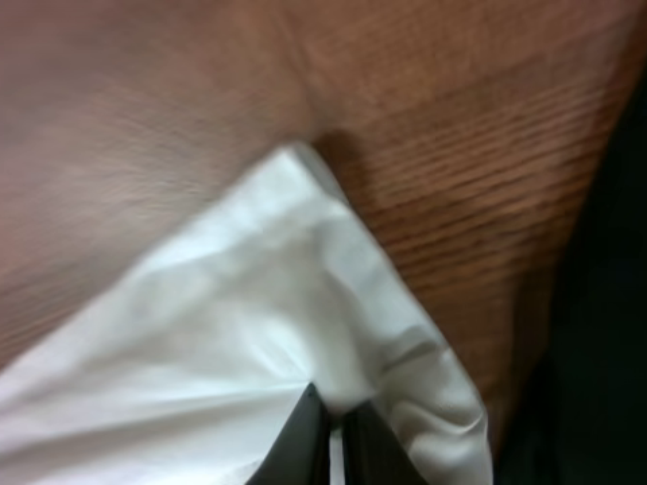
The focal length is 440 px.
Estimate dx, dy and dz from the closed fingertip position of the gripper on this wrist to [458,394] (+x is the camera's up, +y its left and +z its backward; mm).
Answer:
(-8, -33, -25)

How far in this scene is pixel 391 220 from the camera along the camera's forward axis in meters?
0.12

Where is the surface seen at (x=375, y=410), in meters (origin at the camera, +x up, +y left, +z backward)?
(-0.029, -0.009, -0.076)

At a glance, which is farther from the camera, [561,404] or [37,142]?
[37,142]

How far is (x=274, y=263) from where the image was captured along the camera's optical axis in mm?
130

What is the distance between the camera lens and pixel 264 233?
12.8cm

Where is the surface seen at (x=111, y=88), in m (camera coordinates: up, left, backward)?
(0.047, 0.064, -0.134)

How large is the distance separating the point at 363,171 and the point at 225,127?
42mm

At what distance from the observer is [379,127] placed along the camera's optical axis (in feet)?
0.37

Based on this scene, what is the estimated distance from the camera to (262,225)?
0.13m

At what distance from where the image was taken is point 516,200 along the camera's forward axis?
0.352 feet

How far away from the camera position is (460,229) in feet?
0.37

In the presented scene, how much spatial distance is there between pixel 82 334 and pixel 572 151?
16.7 cm

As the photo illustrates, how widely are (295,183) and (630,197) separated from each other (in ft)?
0.27

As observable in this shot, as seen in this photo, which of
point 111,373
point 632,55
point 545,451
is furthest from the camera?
point 111,373

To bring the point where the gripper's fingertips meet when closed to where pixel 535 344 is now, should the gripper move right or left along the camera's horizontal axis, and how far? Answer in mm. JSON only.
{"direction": "right", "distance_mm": 53}

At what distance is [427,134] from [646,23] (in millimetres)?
52

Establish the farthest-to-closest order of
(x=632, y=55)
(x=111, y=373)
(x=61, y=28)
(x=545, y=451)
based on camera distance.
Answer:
(x=111, y=373) → (x=61, y=28) → (x=545, y=451) → (x=632, y=55)

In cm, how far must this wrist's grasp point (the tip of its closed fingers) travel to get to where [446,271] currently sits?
4.5

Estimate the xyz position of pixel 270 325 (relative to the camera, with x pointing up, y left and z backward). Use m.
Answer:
(-0.025, 0.016, -0.133)

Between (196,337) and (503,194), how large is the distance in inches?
4.08

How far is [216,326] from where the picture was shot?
0.14 m

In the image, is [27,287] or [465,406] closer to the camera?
[465,406]

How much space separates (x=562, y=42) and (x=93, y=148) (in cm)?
13.6

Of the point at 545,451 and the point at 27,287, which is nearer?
the point at 545,451

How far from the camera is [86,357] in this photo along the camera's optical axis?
0.16 metres

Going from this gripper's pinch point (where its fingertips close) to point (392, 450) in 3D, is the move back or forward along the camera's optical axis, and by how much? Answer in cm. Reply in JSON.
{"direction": "back", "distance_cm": 3.2}
